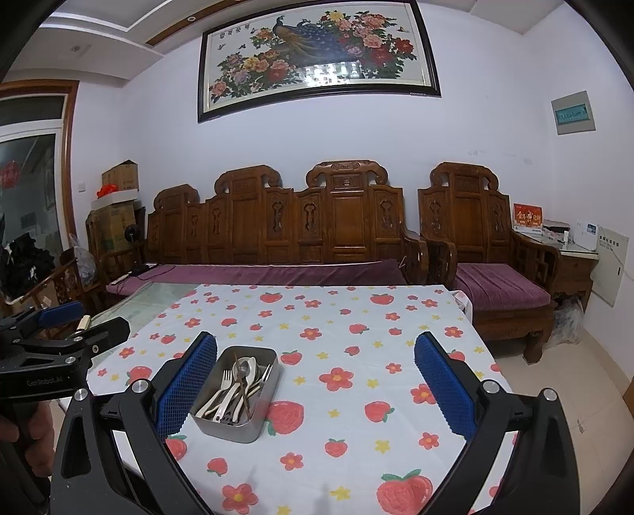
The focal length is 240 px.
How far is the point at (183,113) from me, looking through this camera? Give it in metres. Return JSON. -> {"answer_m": 1.55}
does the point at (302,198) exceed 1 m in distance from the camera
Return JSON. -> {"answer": true}
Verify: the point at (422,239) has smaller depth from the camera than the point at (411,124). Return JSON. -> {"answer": true}
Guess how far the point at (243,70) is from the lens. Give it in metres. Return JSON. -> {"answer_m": 1.36}
